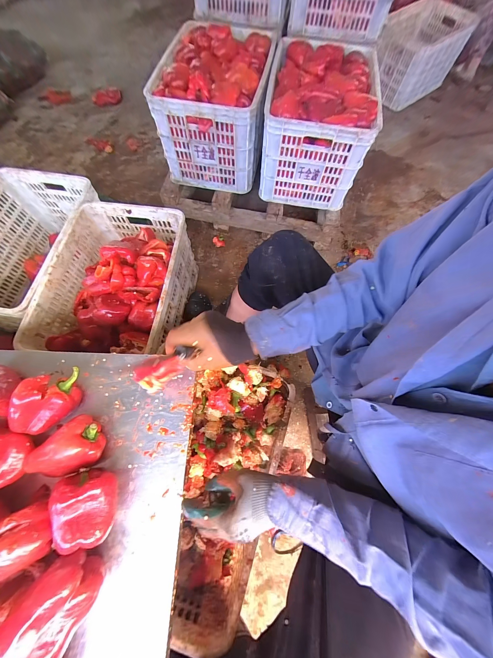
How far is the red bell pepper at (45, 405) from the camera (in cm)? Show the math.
Edge pixels: (9, 401), (81, 401)
Real size ~ 12.9 cm
Apparent size = 81 - 9 = 72 px
Focal length ~ 230 px
Depth = focal length * real size / apparent size = 230 * 12.9 / 72 = 41.2 cm
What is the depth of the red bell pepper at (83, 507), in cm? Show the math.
Edge pixels: (83, 470), (83, 549)
Real size ~ 12.1 cm
Apparent size = 549 - 470 = 79 px
Depth = focal length * real size / apparent size = 230 * 12.1 / 79 = 35.2 cm
